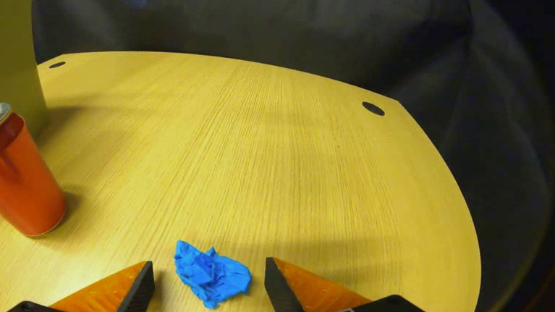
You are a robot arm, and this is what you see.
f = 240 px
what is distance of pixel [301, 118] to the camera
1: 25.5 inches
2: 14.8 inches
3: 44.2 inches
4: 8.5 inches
2
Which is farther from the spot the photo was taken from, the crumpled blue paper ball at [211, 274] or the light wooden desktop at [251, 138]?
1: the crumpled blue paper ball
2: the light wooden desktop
2
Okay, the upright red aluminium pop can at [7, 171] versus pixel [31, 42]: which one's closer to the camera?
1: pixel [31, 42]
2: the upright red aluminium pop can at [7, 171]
2
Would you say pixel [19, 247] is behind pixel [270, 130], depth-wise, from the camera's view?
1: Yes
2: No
2
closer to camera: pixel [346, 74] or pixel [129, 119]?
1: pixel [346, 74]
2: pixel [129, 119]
2
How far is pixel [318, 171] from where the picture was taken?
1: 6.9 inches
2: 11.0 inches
2
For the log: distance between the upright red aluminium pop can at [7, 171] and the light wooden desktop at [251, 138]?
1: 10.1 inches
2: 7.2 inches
1
